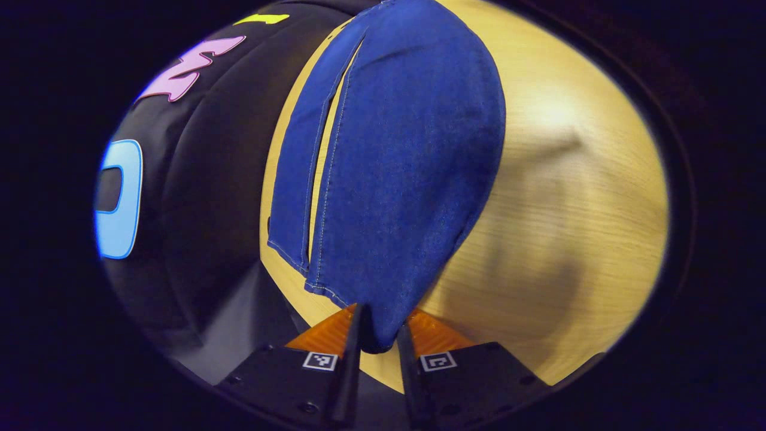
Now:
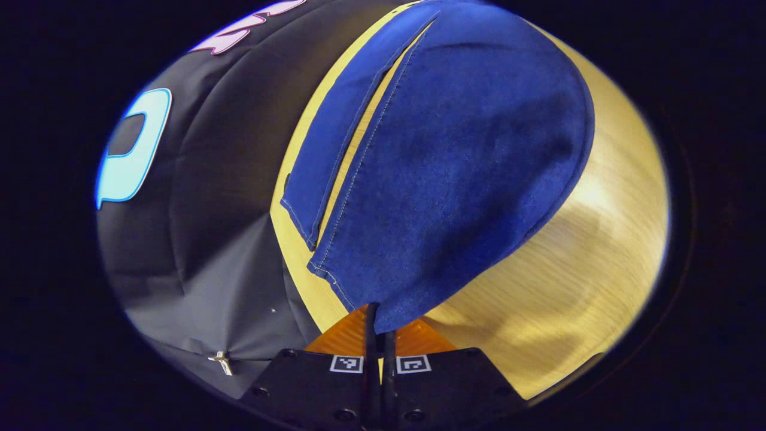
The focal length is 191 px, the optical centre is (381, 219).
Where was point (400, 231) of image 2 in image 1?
[378, 230]
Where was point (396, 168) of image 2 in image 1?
[359, 179]
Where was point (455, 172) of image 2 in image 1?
[405, 166]
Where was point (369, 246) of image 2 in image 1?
[356, 253]
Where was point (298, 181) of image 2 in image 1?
[278, 220]
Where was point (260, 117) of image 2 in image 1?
[230, 167]
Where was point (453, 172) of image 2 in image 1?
[404, 166]
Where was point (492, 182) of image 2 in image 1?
[437, 162]
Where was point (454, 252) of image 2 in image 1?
[427, 230]
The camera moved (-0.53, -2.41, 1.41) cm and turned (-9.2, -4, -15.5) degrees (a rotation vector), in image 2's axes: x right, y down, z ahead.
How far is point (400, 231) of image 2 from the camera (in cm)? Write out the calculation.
Same point in image 1: (378, 230)
Lens distortion: small
Without the rotation = (378, 230) rotated by (9.2, 4, 15.5) degrees = (393, 200)
Disparity in y = 200 - 231 = -31 px
Pixels from centre = 200 - 219 = -19 px
Depth = (focal length × move down - pixels from centre × move ahead) / disparity = (191 × (-2.41) - (-19) × 1.41) / (-31) = (-460.31 - (-26.79)) / (-31) = -433.52 / (-31) = 14.0 cm
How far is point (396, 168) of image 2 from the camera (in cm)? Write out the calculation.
Same point in image 1: (359, 179)
Lens distortion: too large to triangulate
Estimated depth ≈ 14.7 cm
